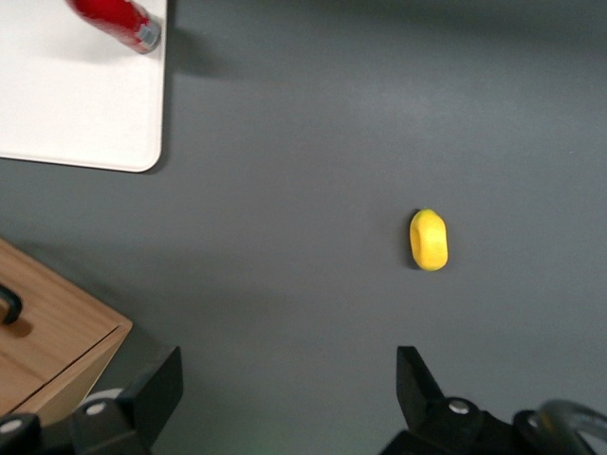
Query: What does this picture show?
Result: A view from above of a plain grey surface with a small yellow object, part of a white board or tray with a red item on it, a wooden box with a black handle, and black gripper parts along the bottom edge.
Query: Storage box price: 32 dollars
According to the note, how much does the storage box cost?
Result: 32 dollars
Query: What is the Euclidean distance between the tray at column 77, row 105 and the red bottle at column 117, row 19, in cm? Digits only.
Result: 15.8
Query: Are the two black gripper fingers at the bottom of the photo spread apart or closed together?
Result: They are spread apart.
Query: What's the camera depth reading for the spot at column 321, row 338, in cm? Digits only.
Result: 55.5
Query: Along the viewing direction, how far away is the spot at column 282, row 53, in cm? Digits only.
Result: 48.2
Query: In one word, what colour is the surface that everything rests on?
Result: Grey
